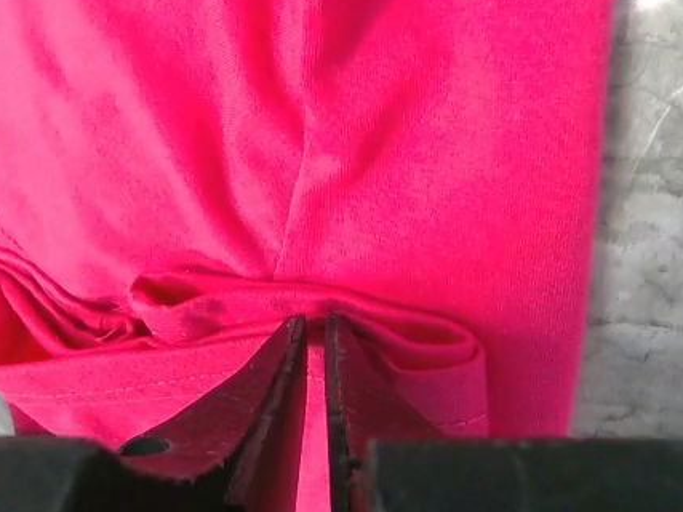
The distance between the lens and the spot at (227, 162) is 14.7 centimeters.
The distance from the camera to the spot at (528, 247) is 11.8 centimeters.
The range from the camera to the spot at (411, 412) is 9.0 centimeters.
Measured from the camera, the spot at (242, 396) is 9.8 centimeters away.
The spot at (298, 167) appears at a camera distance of 13.7 centimeters.
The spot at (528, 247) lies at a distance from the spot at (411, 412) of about 4.4 centimeters.
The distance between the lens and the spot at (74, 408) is 19.1 centimeters.
